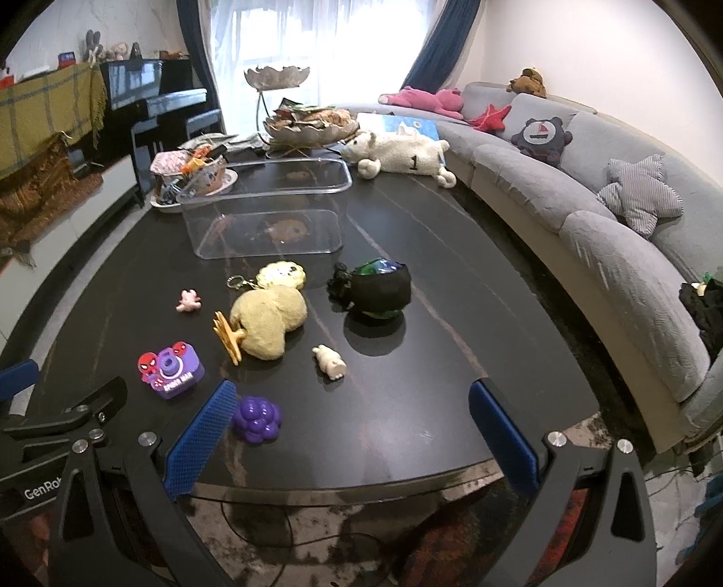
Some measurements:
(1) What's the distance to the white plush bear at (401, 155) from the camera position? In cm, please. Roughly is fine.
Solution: 63 cm
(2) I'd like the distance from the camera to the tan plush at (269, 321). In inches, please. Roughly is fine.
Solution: 9 in
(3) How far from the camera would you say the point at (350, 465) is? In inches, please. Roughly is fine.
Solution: 7 in
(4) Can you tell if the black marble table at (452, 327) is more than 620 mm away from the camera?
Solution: No
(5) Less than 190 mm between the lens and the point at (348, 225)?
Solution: No
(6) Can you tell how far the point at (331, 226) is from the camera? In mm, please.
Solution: 355 mm
